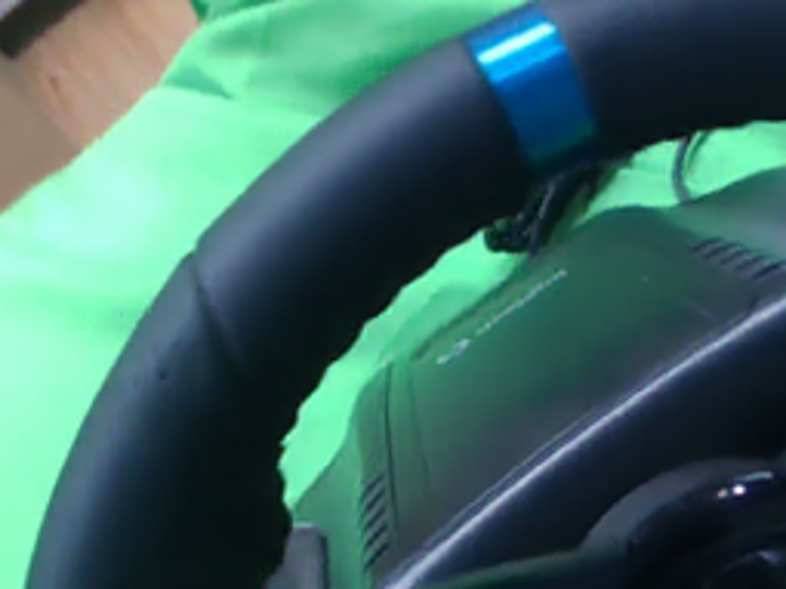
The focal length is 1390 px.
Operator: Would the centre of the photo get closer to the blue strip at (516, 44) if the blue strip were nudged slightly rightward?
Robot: no
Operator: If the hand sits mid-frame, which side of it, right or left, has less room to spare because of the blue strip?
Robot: right
